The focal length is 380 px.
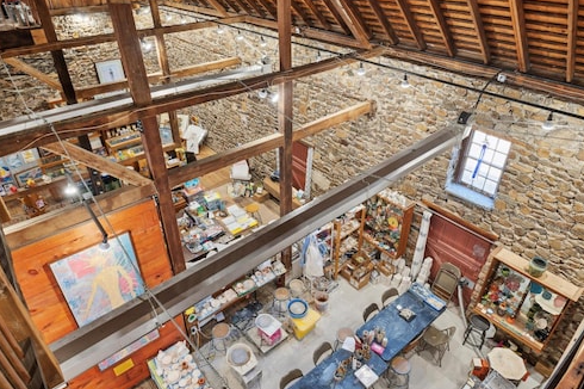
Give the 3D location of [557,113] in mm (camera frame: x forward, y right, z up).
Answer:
(5825, 4059, 1235)

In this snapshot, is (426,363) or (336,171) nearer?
(426,363)

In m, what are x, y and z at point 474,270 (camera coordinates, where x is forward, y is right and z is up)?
(7.72, 3.67, -1.51)

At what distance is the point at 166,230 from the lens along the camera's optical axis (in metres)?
6.26

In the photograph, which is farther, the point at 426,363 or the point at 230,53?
the point at 230,53

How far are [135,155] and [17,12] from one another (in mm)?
4175

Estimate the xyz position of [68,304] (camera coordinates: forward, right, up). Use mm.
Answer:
(5420, -3123, -1536)

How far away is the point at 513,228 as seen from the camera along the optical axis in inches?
270

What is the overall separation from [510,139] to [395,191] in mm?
2600

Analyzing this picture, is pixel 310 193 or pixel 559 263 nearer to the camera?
pixel 559 263

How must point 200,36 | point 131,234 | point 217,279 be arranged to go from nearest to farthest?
point 217,279
point 131,234
point 200,36

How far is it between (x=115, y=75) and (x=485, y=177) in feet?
38.7

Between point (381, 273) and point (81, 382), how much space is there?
246 inches

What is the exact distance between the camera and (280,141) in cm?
693

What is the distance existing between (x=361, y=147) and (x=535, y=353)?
5170mm

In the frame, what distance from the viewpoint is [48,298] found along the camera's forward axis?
5.21 metres

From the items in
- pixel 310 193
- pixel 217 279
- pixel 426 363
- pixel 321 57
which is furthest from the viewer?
pixel 310 193

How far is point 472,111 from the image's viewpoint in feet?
21.5

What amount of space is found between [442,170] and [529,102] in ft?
6.46

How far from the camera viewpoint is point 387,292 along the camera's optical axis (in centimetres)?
770

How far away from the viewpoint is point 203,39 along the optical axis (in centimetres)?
1245

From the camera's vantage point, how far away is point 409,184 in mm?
8184

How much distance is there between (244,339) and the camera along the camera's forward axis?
7.56 m
